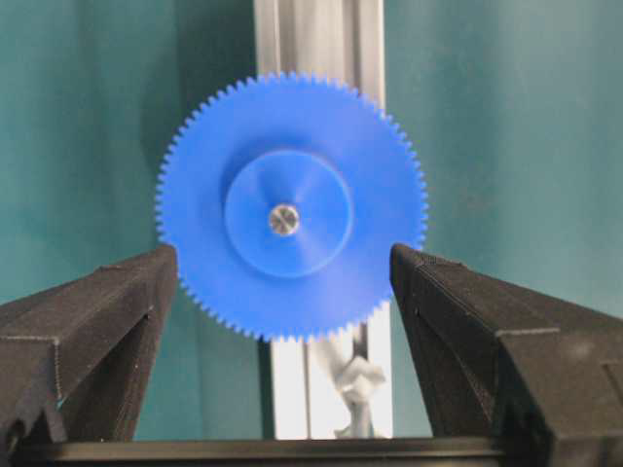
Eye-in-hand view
At which pixel can you see the gear, and how far away, in cm? column 196, row 215, 27.9 centimeters
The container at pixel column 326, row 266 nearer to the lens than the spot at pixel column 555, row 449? no container in view
How far into the scene is the spot at pixel column 306, row 56, counting from the camera? (Unit: cm) Number only. 29.0
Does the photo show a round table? no
